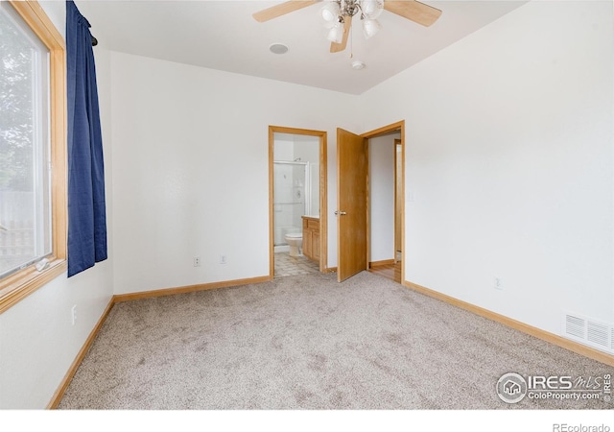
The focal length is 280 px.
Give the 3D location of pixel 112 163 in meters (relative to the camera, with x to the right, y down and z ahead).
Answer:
(-2.07, -0.56, 3.02)

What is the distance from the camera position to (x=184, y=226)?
11.0 ft

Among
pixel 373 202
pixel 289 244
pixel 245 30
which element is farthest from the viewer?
pixel 289 244

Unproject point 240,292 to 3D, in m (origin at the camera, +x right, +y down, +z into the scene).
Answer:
(-0.79, 0.90, 3.35)

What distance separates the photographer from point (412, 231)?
346 cm

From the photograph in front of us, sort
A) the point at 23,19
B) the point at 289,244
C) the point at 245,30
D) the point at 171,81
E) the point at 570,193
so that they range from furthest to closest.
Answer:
1. the point at 289,244
2. the point at 171,81
3. the point at 245,30
4. the point at 570,193
5. the point at 23,19

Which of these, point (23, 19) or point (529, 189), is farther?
point (529, 189)

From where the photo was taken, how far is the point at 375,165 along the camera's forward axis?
4.53 meters

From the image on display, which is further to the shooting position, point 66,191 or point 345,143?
point 345,143

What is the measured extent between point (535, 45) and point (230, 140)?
308 cm

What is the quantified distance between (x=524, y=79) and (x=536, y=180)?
837mm

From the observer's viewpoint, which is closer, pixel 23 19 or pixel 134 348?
pixel 23 19

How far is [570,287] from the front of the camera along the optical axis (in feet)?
6.78

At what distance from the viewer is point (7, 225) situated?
1.32 meters

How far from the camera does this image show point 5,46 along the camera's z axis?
1.29 meters

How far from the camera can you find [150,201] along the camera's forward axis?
3.19 m

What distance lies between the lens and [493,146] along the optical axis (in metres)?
2.54

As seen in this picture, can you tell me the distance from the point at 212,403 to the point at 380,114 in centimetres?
373

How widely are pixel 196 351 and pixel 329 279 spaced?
2122 millimetres

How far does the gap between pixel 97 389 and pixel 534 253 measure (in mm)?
3164

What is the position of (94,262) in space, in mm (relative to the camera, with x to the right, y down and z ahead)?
(-1548, 339, 2066)

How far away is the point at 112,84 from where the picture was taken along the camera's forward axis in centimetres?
302

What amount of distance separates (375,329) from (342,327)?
0.28 m
